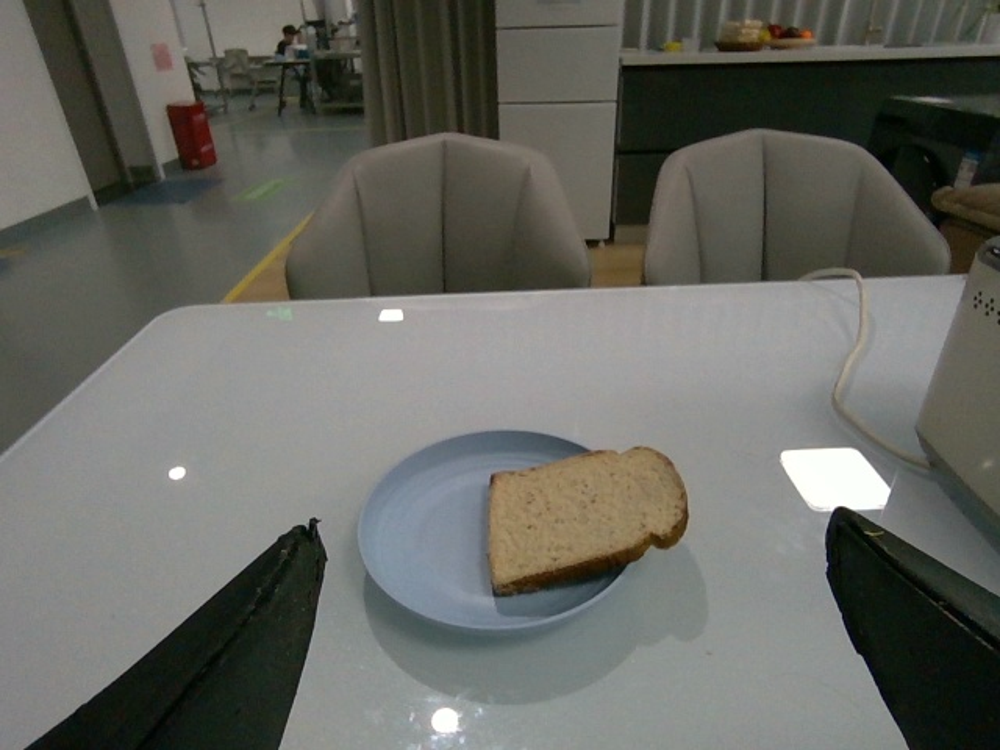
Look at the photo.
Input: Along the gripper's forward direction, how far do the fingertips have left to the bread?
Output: 24.3 cm
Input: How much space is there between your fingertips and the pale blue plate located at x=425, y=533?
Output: 36.5 cm
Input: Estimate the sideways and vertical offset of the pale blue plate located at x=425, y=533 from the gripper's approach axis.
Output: left by 6.2 cm, then down by 24.9 cm
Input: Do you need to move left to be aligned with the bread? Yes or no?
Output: no
